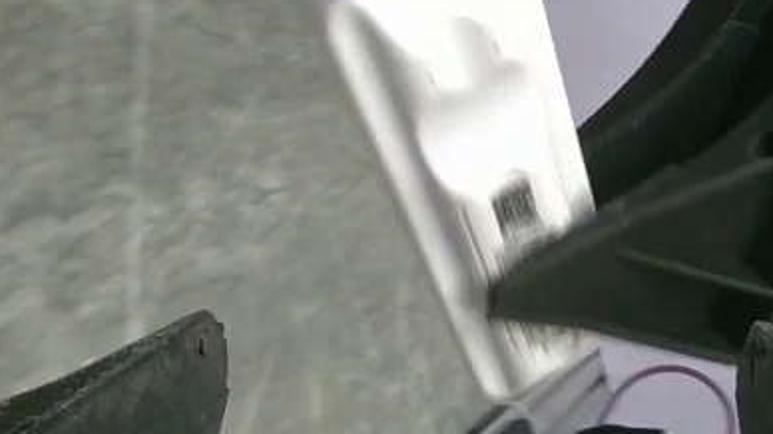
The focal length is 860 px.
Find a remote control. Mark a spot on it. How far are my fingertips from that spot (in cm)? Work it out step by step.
Where the fingertips would meet: at (482, 333), depth ≈ 14.9 cm
Remote control: at (463, 128), depth ≈ 19.2 cm
Forward = object depth − fingertip depth = 19.2 − 14.9 = 4.3 cm
Right of the fingertips ≈ -0.6 cm
Down from the fingertips ≈ -4.1 cm
Total distance = √(forward² + right² + down²) = √(4.3² + (-0.6)² + (-4.1)²) = 6.0 cm
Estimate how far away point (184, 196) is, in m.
0.439
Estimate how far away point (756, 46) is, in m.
0.249
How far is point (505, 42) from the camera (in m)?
0.188
